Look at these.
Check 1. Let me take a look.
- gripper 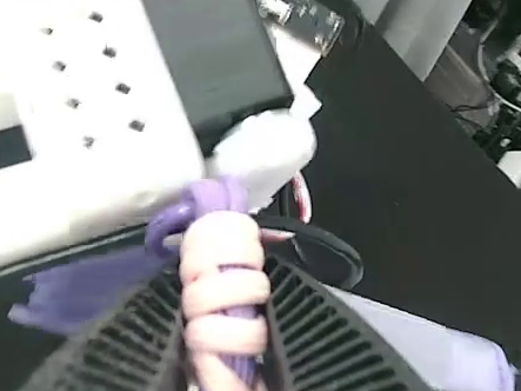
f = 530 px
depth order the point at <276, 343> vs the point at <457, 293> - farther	point at <457, 293>
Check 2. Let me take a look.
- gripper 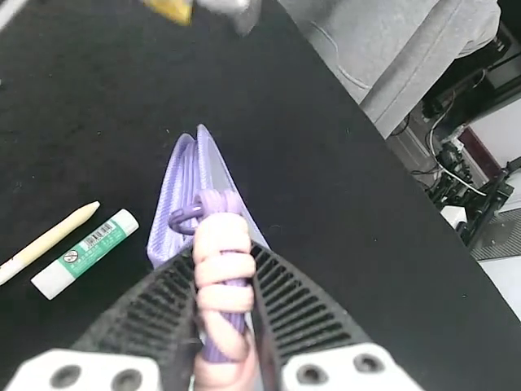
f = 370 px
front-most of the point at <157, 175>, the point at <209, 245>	point at <209, 245>
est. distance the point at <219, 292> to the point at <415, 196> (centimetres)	39.7
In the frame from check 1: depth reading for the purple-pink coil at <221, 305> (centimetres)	10.3
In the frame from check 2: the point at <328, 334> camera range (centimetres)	8.6
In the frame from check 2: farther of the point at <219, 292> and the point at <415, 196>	point at <415, 196>
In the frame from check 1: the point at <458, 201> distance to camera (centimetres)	42.4
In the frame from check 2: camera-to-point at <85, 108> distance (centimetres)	32.8
